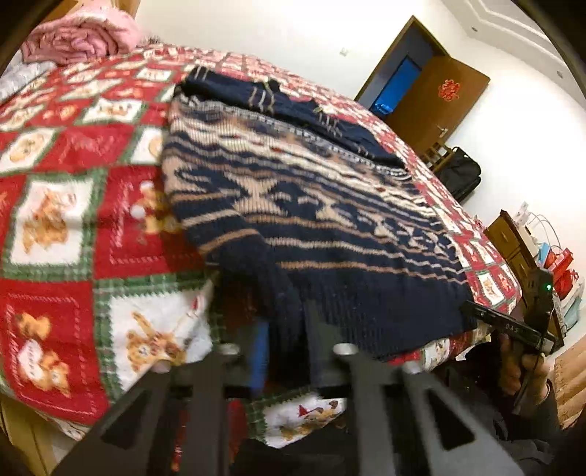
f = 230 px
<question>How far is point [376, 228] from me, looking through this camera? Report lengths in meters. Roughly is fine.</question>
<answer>approx. 0.23 meters</answer>
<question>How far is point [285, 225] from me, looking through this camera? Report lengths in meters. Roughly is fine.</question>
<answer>approx. 0.16 meters</answer>
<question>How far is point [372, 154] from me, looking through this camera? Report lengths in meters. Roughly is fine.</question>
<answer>approx. 0.42 meters</answer>
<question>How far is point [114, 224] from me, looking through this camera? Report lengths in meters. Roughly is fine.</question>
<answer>approx. 0.11 meters</answer>
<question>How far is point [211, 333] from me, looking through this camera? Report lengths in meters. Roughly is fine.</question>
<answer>approx. 0.11 meters</answer>
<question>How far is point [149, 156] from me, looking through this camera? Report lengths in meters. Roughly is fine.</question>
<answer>approx. 0.16 meters</answer>
